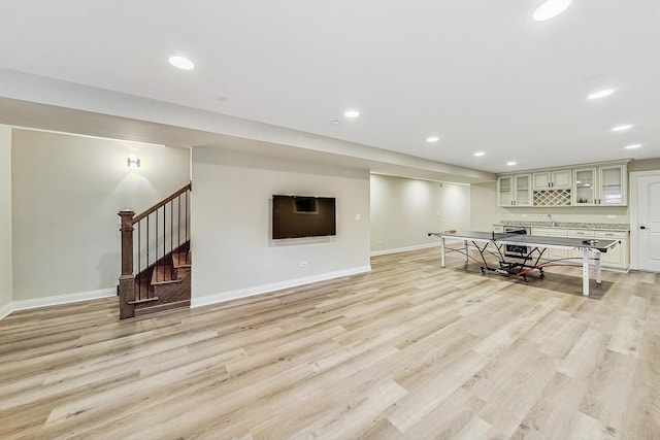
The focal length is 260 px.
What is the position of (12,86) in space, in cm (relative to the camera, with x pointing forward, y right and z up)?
(211, -261, 110)

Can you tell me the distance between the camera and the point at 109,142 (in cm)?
416

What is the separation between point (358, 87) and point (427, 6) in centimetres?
98

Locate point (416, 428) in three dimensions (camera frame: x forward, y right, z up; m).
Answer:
(1.60, 0.54, -1.30)

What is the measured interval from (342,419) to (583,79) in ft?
11.0

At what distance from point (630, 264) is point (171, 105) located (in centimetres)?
911

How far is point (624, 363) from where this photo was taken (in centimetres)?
223

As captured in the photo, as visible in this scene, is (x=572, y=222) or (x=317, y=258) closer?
(x=317, y=258)

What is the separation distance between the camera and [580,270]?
552 cm

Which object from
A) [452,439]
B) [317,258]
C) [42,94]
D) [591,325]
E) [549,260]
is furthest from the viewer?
[549,260]

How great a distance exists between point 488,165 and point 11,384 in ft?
26.9

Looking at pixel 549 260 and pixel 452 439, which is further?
pixel 549 260

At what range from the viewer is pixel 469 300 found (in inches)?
149

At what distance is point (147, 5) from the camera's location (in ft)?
4.70

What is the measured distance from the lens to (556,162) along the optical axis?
233 inches

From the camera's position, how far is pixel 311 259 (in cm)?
486

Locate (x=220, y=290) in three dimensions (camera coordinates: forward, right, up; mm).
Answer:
(3857, -1657, -1058)

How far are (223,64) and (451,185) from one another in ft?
33.0

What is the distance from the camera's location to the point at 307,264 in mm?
4809

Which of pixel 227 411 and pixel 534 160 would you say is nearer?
pixel 227 411

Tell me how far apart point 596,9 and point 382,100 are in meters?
1.56

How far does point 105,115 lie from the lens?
2465 millimetres

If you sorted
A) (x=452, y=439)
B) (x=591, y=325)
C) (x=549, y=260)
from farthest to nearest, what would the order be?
1. (x=549, y=260)
2. (x=591, y=325)
3. (x=452, y=439)
